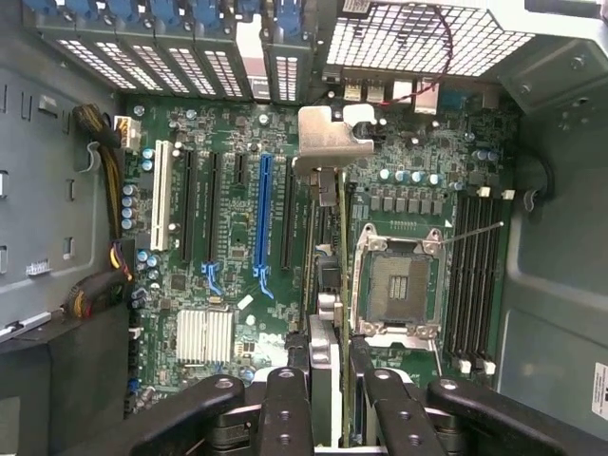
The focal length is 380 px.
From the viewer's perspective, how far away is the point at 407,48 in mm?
233

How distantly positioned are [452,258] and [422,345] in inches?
2.99

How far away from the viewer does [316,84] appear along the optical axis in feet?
0.95

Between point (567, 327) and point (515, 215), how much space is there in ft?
0.33

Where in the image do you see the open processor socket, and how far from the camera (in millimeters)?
(393,284), 310 millimeters

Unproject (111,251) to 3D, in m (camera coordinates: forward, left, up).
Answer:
(0.276, 0.142, -0.014)

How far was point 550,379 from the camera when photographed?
25.7cm

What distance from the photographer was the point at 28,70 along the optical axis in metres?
0.20

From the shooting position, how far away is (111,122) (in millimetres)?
286

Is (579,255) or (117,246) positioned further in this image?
(117,246)

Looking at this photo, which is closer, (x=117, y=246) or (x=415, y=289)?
(x=117, y=246)

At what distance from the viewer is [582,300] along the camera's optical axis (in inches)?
9.25

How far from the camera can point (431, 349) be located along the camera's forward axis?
304 mm

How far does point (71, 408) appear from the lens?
0.22m

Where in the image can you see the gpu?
[325,267]

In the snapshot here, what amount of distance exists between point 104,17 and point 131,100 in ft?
0.38

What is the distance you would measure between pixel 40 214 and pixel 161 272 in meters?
0.10

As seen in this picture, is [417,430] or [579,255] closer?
[417,430]

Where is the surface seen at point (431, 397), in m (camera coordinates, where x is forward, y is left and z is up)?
(0.102, -0.035, -0.045)
